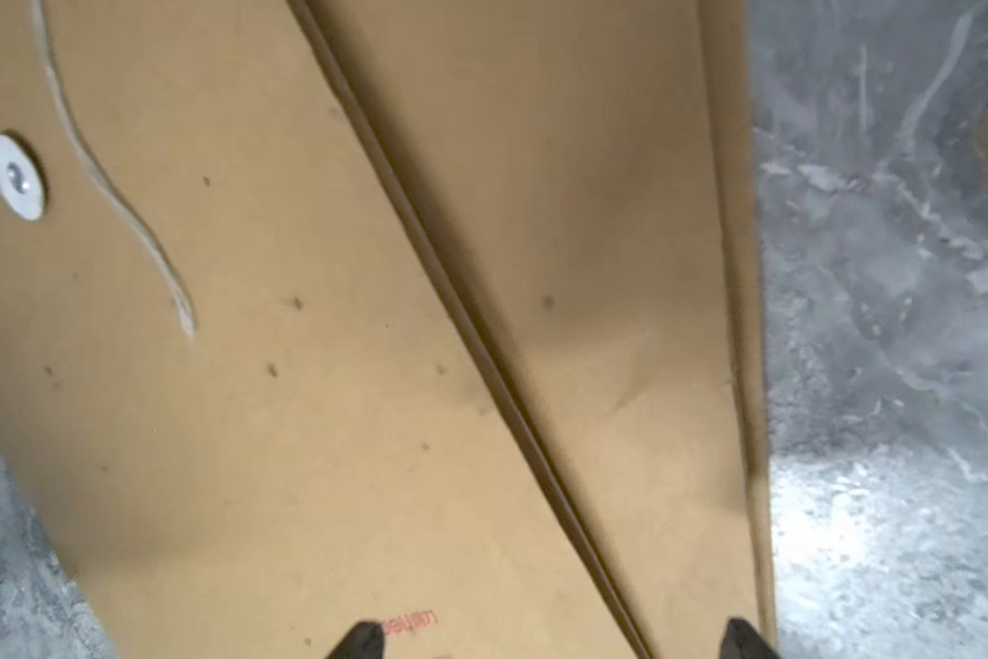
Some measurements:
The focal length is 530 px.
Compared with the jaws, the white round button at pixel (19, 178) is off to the left.
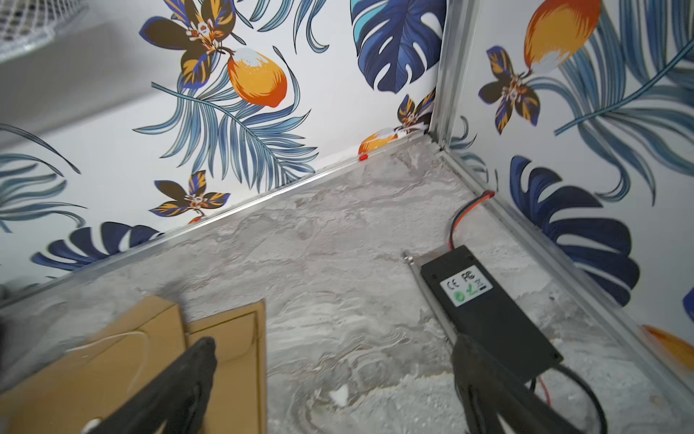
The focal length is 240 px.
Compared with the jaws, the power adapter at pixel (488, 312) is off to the right.
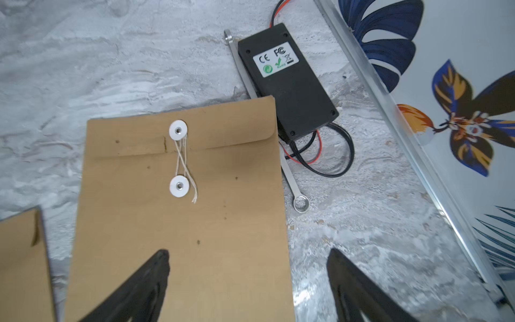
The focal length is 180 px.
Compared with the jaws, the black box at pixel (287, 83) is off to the right.
